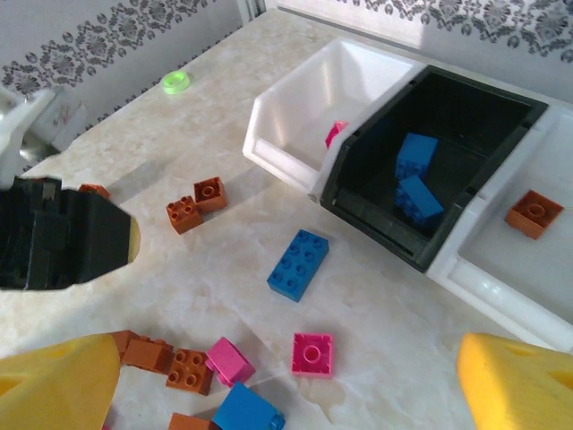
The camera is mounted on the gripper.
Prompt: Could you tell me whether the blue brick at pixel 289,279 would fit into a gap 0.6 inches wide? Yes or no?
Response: no

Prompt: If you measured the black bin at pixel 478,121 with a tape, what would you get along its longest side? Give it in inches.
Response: 7.2

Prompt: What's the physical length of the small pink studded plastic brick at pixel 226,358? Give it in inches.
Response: 1.5

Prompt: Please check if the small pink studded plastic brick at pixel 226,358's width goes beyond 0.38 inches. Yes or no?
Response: yes

